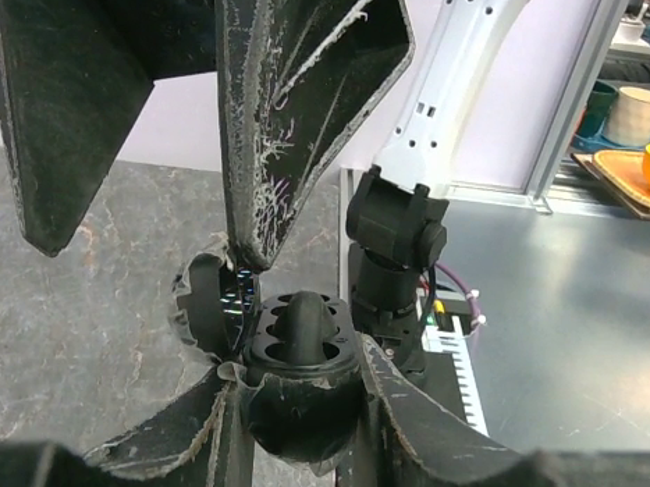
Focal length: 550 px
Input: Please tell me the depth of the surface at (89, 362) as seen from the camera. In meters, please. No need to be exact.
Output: 0.47 m
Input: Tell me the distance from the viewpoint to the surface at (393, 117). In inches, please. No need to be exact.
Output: 31 in
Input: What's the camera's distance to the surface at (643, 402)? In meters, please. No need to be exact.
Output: 0.51 m
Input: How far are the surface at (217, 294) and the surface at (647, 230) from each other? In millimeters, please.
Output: 839 mm
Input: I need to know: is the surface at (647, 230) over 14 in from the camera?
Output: yes
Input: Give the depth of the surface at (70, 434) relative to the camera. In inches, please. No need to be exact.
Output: 16 in
